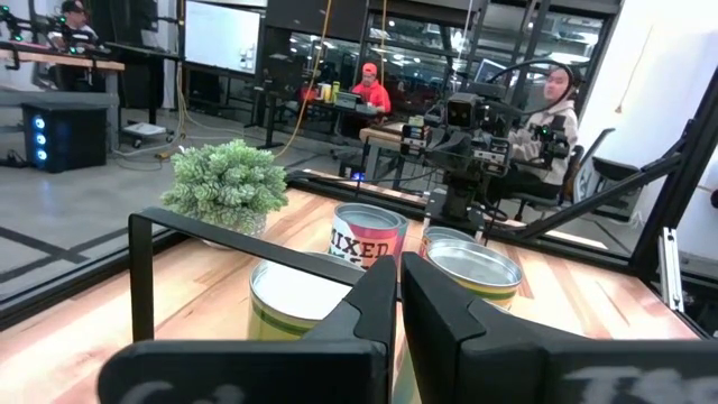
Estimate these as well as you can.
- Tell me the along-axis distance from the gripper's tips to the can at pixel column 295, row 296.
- Around 6 centimeters.
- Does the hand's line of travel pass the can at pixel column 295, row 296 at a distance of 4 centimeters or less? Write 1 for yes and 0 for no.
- 0
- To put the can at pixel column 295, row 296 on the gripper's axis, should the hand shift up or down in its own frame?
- Down.
